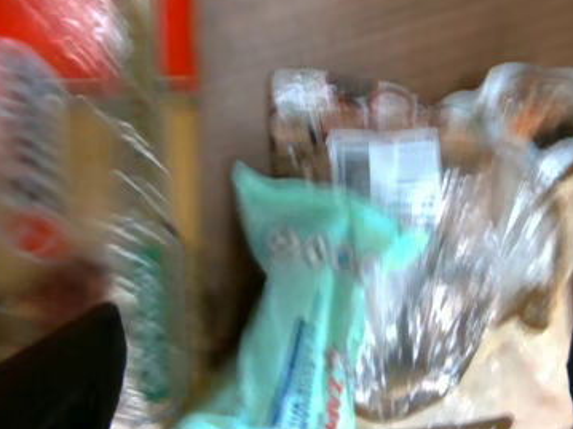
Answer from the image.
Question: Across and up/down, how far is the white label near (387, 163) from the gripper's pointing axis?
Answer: right 2.2 cm / down 3.8 cm

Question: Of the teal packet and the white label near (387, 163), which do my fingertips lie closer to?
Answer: the teal packet

